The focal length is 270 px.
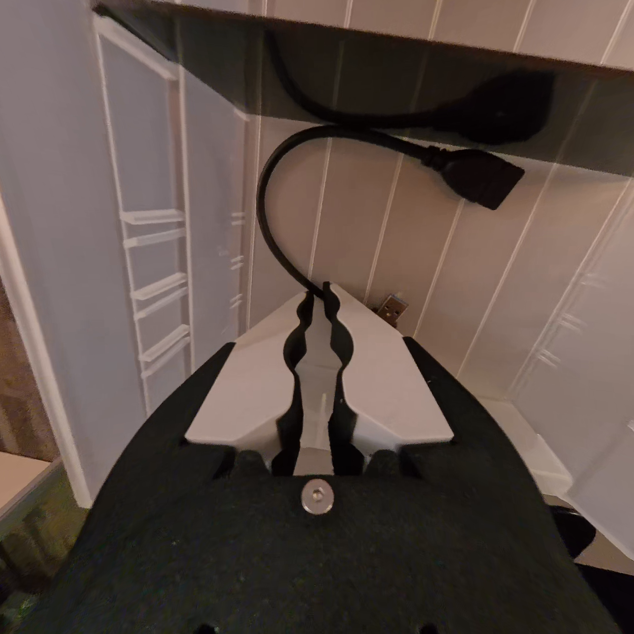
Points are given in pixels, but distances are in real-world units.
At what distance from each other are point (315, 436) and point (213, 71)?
15.3 centimetres

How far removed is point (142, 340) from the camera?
9.2cm

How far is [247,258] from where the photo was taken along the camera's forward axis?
154mm

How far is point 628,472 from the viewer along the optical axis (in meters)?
0.111

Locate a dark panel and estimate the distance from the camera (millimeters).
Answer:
(343, 68), 69 millimeters

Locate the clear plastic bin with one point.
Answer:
[446,274]

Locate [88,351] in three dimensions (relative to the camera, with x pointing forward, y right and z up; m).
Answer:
(0.074, -0.063, -0.010)

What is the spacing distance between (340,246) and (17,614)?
4.125m

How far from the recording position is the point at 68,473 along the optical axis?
0.266ft

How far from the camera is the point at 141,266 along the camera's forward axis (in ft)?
0.279

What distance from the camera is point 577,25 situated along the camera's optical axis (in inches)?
4.04

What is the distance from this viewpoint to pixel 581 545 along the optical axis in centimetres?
21.2

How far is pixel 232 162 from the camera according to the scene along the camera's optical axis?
4.85 inches

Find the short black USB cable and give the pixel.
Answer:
[262, 205]

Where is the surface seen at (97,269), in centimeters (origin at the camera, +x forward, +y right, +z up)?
(7.1, -5.8, 1.3)

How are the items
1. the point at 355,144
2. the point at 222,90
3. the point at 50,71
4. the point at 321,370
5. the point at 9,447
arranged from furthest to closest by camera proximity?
the point at 9,447, the point at 321,370, the point at 355,144, the point at 222,90, the point at 50,71

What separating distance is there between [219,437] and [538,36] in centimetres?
18.3

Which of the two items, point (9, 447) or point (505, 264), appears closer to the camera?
point (505, 264)

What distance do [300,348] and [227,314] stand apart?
0.065m
